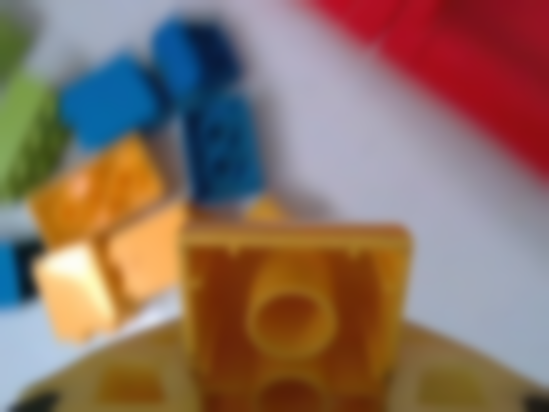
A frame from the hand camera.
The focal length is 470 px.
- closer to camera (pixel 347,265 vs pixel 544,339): pixel 347,265
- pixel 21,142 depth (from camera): 8.4 in
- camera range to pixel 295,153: 9.0 in
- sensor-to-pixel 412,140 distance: 8.7 in
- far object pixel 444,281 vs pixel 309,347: pixel 444,281
